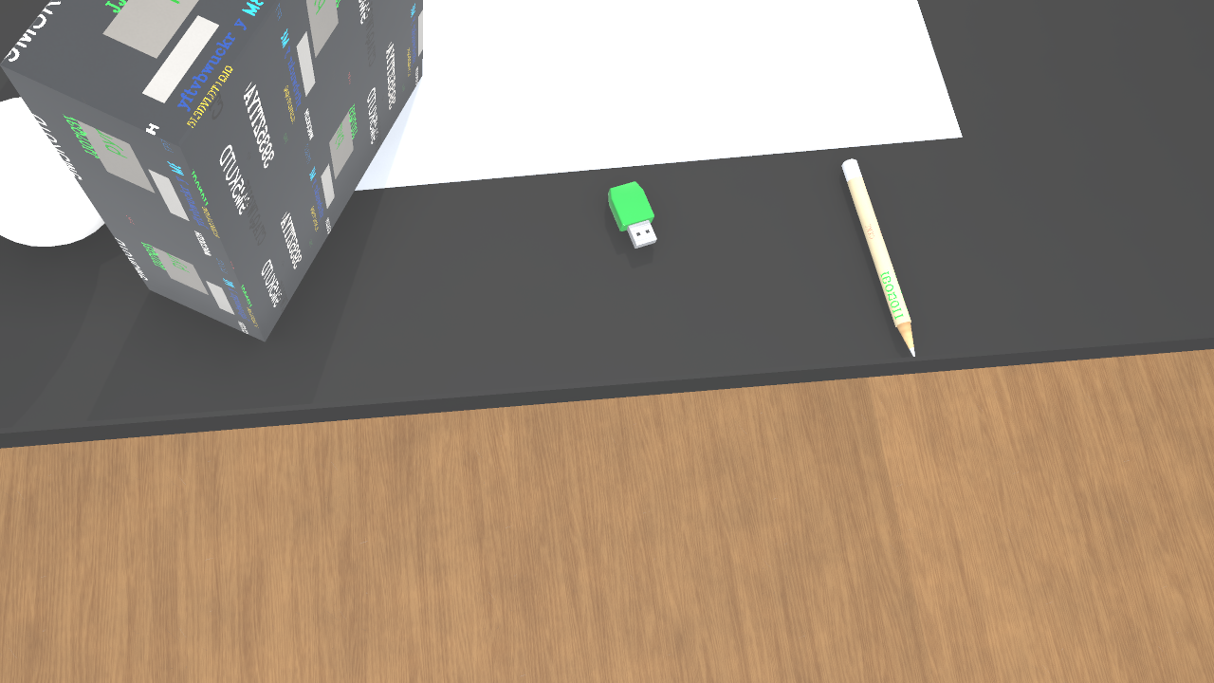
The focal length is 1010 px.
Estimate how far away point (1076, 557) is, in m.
1.399
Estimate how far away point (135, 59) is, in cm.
31.6
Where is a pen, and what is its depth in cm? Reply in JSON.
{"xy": [878, 251], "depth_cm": 54.9}
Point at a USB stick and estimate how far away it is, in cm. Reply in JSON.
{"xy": [633, 212], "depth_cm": 53.0}
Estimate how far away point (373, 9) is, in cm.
42.3
